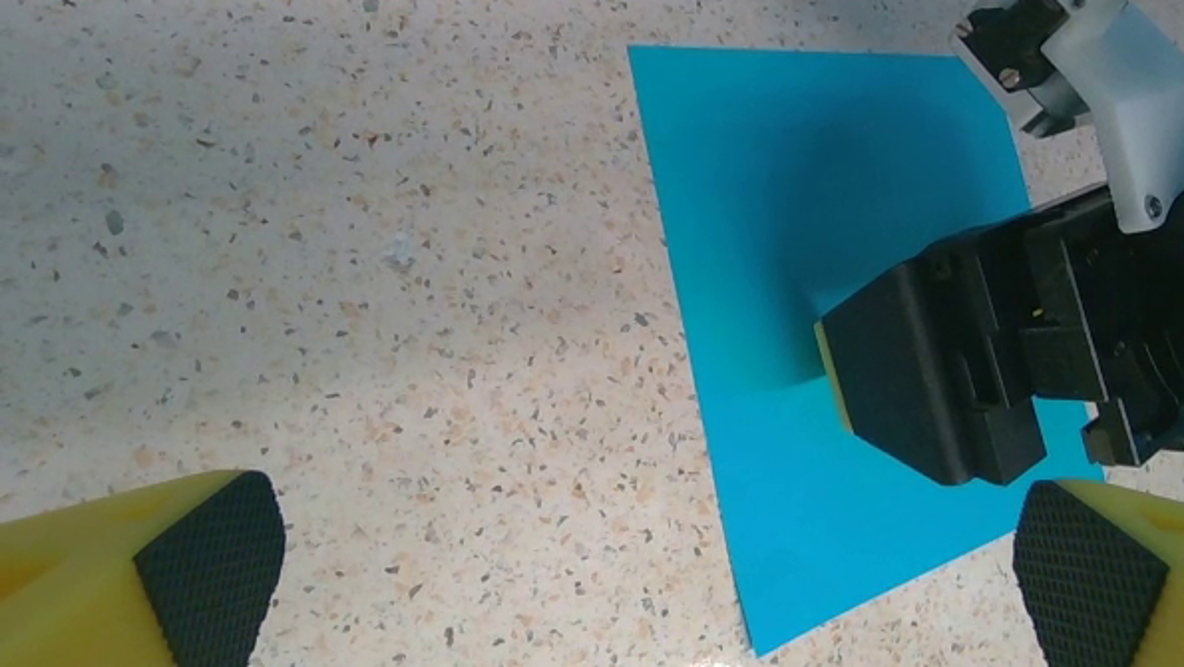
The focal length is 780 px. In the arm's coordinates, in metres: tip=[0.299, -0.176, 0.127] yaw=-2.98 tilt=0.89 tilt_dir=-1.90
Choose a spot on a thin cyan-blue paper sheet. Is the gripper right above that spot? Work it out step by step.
Thin cyan-blue paper sheet: at (810, 170)
Where the gripper would land: (411, 481)
Offset right in the picture ≈ 0.133 m
Offset up in the picture ≈ 0.106 m
Picture right, in the arm's axes = (cos(yaw), sin(yaw)) = (cos(-2.98), sin(-2.98)) = (-0.987, -0.161)
Picture up, in the arm's axes = (-sin(yaw), cos(yaw)) = (0.161, -0.987)
Move = offset right × picture right + offset up × picture up = 0.133 × (-0.987, -0.161) + 0.106 × (0.161, -0.987) = (-0.114, -0.126) m
Target = tip + move = (0.299, -0.176) + (-0.114, -0.126) = (0.185, -0.302) m
Distance to move = √((-0.114)² + (-0.126)²) = 0.170 m
Lined up (within 0.02 m)? 0.170 ≥ 0.02, so no
